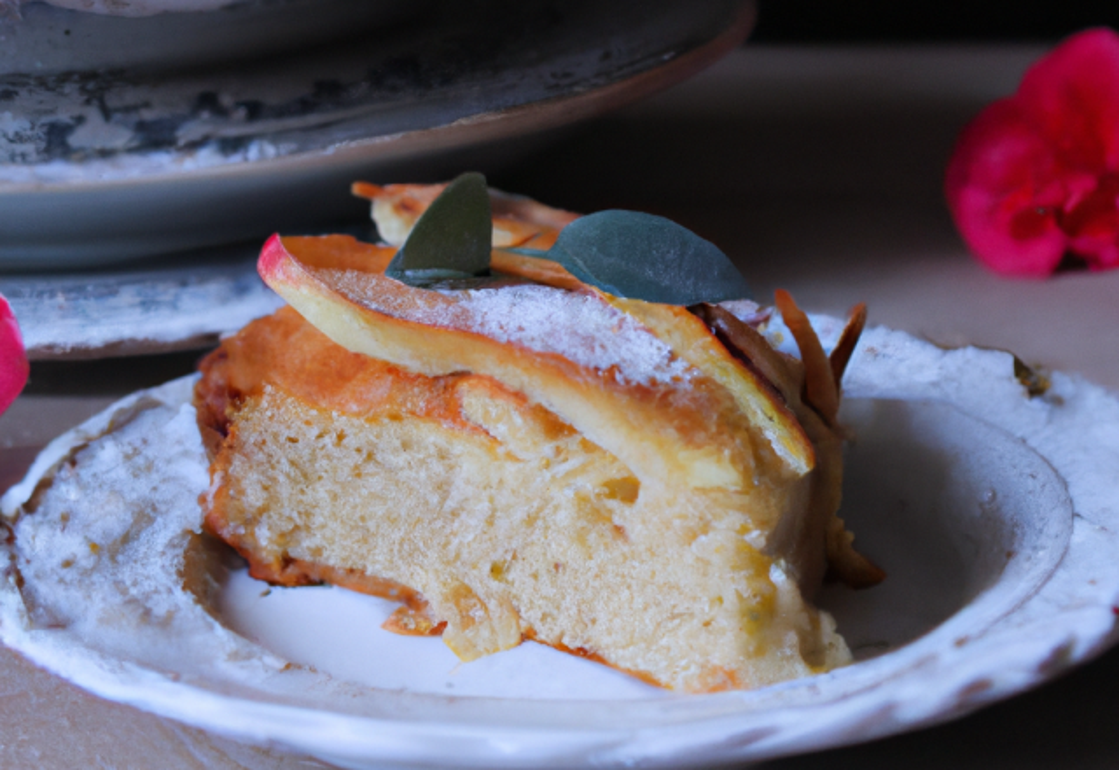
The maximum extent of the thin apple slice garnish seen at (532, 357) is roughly 3 inches.
